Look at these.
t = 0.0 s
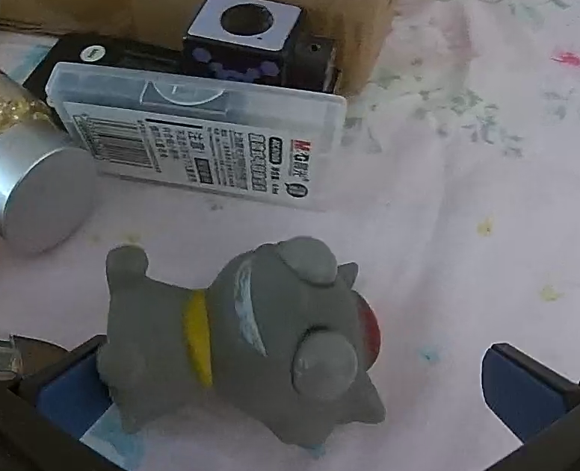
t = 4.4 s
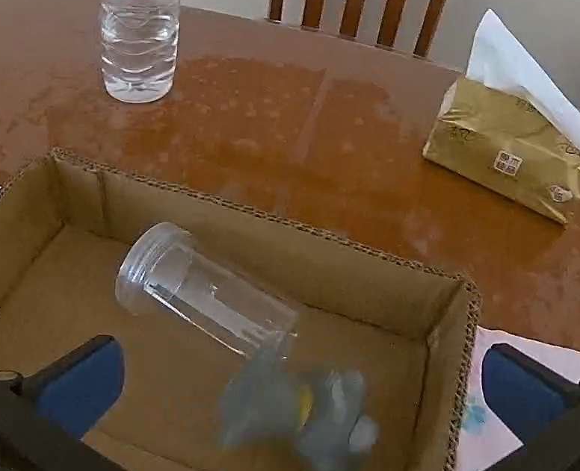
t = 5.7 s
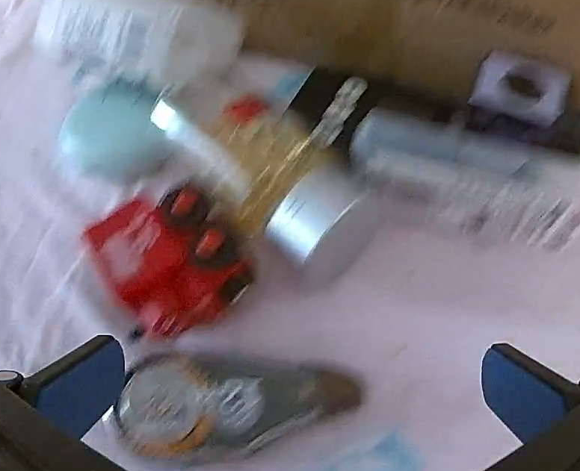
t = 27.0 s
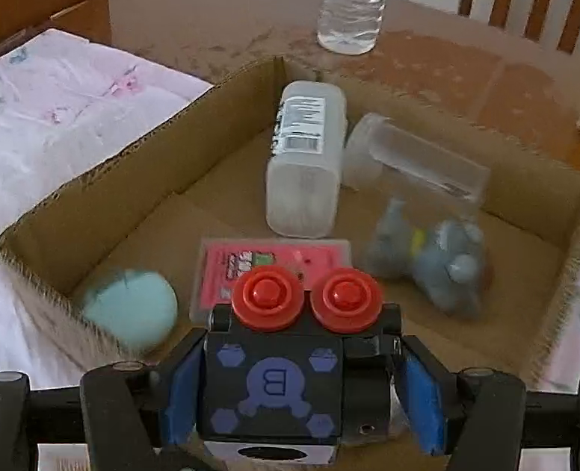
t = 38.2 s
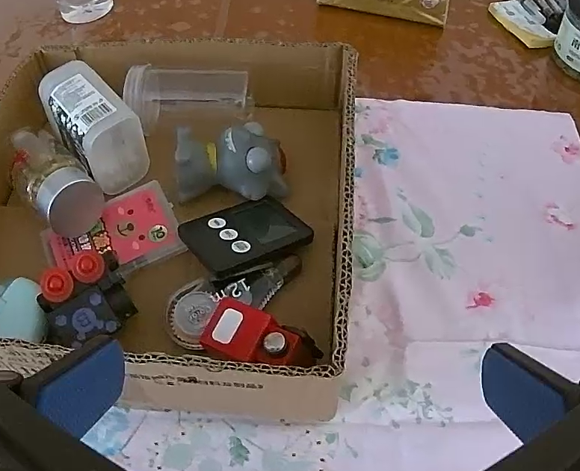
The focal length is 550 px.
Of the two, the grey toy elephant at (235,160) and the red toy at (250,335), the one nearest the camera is the red toy.
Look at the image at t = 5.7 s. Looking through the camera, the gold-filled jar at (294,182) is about 18.0 cm away.
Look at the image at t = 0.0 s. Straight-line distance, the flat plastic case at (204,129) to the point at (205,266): 4.6 cm.
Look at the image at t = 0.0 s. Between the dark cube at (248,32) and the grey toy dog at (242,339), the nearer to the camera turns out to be the grey toy dog.
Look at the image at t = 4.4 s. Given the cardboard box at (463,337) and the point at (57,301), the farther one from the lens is the point at (57,301).
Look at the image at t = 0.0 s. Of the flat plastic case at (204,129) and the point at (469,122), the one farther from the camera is the point at (469,122).
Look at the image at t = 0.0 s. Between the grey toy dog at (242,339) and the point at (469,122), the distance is 14.2 cm.
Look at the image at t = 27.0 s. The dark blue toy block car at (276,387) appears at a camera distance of 12.1 cm.
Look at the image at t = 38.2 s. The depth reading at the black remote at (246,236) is 32.3 cm.
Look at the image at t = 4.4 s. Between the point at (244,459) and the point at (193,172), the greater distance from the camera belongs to the point at (193,172).
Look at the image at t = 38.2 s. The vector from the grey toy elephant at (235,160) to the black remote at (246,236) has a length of 5.2 cm.
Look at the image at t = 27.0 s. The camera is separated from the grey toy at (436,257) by 29.0 cm.
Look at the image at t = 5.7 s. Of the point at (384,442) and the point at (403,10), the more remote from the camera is the point at (403,10).
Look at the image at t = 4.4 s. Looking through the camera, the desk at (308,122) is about 44.9 cm away.
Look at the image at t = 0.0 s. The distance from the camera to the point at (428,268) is 18.1 cm.
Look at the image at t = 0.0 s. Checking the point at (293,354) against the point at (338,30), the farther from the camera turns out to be the point at (338,30).
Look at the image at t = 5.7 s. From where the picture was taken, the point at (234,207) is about 19.1 cm away.
